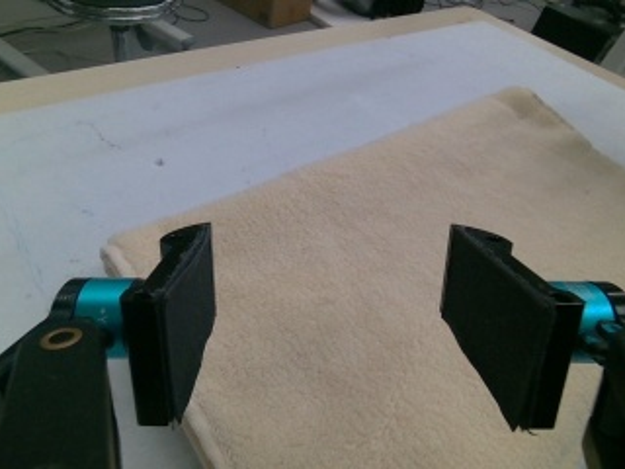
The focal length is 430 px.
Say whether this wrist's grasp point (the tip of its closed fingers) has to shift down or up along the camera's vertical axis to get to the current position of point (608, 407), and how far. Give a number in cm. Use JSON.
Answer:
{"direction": "down", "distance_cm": 2.0}

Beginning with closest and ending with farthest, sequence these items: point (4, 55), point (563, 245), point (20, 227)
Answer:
1. point (20, 227)
2. point (563, 245)
3. point (4, 55)

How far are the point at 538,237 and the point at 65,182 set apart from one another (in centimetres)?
27.9

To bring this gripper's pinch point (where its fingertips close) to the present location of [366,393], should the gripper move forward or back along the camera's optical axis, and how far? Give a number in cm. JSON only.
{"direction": "forward", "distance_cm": 5.1}

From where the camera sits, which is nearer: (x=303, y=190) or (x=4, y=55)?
(x=303, y=190)

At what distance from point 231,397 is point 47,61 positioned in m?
1.748

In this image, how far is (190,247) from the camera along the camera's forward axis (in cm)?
8.7

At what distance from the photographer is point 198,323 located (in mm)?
85

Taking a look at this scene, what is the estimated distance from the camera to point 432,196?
253mm

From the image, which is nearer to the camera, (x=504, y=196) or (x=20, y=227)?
(x=20, y=227)

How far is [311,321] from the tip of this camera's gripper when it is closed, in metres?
0.074

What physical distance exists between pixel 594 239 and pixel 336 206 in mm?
157

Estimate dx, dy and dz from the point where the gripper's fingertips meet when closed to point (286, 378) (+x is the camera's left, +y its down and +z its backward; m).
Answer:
(0.014, 0.048, -0.050)

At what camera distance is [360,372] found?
0.562 ft

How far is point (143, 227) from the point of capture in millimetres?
192

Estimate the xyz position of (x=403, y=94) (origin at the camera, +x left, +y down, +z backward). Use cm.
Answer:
(-8.4, -13.0, -39.8)

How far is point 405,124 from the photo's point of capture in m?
0.362

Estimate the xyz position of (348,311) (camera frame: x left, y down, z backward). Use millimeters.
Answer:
(-16, 34, -189)

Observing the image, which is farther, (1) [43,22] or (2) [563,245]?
(1) [43,22]

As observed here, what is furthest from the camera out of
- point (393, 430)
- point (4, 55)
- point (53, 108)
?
point (4, 55)

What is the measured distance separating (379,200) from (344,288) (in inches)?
2.53

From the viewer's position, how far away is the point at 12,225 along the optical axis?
216 millimetres

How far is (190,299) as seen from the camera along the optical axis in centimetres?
8.1

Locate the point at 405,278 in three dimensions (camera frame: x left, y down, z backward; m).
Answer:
(-0.045, 0.021, -0.209)

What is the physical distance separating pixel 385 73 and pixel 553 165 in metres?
0.186

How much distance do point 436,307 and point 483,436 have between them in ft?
0.192

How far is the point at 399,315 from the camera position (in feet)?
0.636
